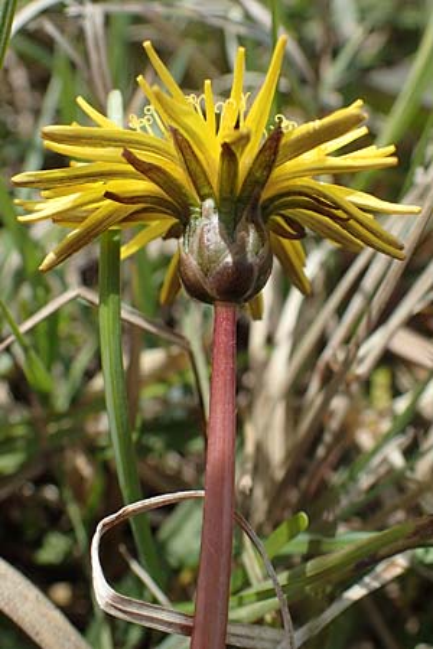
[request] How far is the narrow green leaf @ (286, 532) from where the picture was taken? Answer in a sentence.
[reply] Relative to the camera, the narrow green leaf @ (286, 532) sits at a depth of 14.7 centimeters.
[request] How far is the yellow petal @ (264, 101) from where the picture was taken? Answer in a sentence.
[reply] Relative to the camera, the yellow petal @ (264, 101) sits at a depth of 13.4 centimeters.
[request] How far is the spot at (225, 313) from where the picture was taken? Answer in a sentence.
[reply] Relative to the camera, the spot at (225, 313) sits at a depth of 13.5 centimeters.
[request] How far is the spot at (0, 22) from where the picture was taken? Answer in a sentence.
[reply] Relative to the camera, the spot at (0, 22) sits at a depth of 14.6 centimeters.
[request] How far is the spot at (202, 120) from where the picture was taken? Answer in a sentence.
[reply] Relative to the camera, the spot at (202, 120) sits at a depth of 13.3 centimeters.
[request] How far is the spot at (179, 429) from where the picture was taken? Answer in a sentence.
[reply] Relative to the camera, the spot at (179, 429) sits at a depth of 18.9 centimeters.
